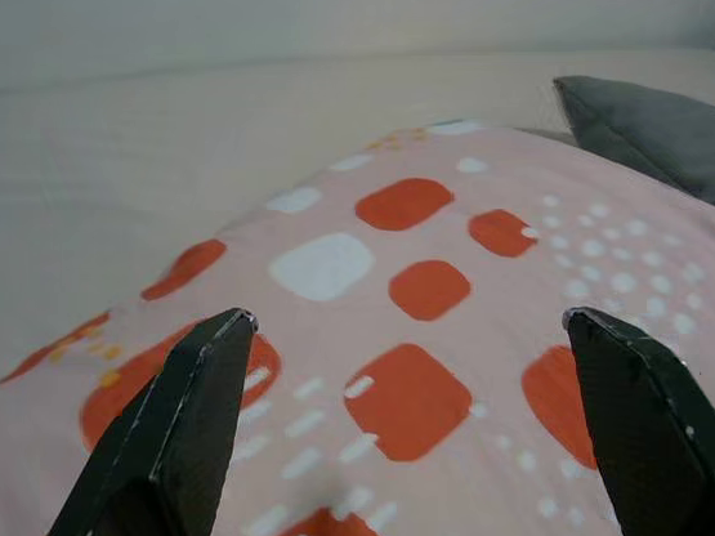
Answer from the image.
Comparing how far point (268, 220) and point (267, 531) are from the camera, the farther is point (268, 220).
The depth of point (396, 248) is 0.313 meters.
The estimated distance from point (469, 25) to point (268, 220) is 0.687 meters.
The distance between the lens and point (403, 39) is 0.851 meters.
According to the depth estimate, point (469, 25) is 0.865 meters from the camera.
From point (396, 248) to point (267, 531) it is 0.169 meters.
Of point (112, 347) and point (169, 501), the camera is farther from point (112, 347).
